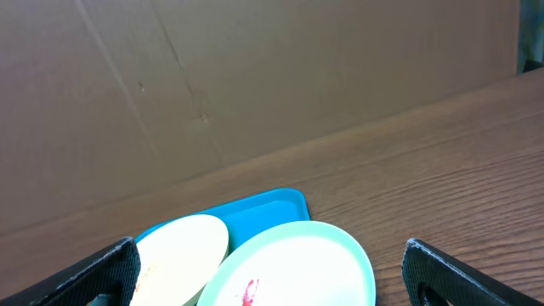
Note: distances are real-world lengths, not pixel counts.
> distance from point (122, 100) to point (297, 97)?
0.384 m.
> distance from point (350, 149) to point (150, 150)?
0.455 m.
> distance from point (468, 132) to point (25, 103)?
0.893 m.
> Of point (468, 132) and point (79, 243), which lies nearer to the camera?
Point (468, 132).
> which of point (150, 150) and point (350, 149) does the camera see from farther away
Point (150, 150).
> What is the distance between the camera and point (297, 97)?
0.600 m.
